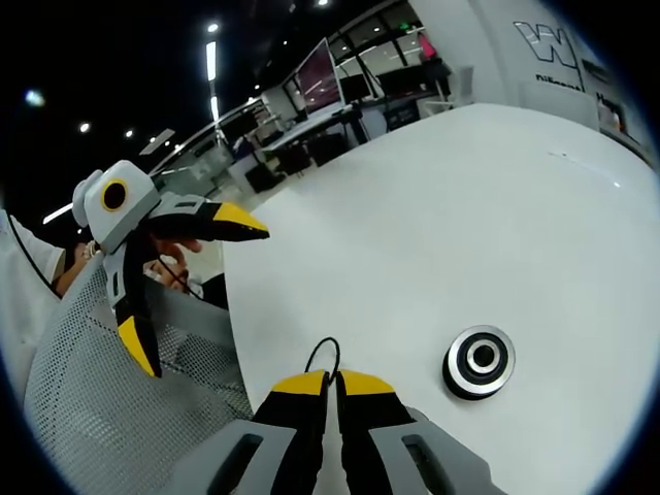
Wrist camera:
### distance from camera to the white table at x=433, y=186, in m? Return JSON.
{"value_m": 0.25}

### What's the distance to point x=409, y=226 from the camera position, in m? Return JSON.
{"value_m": 0.22}

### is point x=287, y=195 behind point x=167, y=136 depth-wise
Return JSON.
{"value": false}

